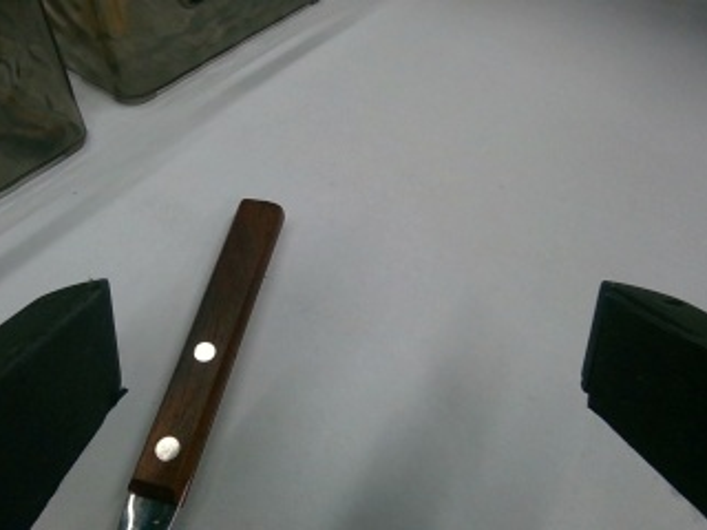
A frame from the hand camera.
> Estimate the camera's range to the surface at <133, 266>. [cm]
Approximately 15.2 cm.
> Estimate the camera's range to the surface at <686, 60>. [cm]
Approximately 28.7 cm.
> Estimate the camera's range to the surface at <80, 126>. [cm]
Approximately 17.7 cm.
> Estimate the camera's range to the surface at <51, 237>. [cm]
Approximately 15.4 cm.
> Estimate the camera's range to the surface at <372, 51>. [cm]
Approximately 25.3 cm.
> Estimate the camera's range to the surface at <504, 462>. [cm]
Approximately 13.3 cm.
